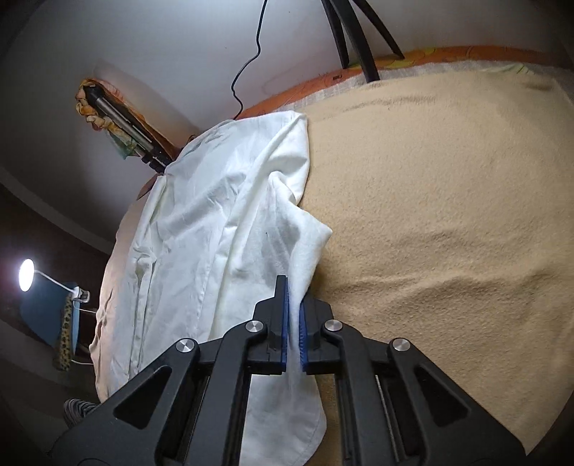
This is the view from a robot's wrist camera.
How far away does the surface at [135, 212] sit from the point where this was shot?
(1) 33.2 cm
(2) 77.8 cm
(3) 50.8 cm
3
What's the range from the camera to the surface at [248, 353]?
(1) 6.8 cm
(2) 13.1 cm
1
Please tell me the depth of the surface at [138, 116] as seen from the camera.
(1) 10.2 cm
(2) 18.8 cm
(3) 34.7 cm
3
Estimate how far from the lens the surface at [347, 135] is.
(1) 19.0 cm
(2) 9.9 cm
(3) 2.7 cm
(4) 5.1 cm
1
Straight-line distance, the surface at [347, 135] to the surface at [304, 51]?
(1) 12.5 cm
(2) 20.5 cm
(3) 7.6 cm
2
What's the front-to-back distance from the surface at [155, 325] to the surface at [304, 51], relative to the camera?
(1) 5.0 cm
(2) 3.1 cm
1
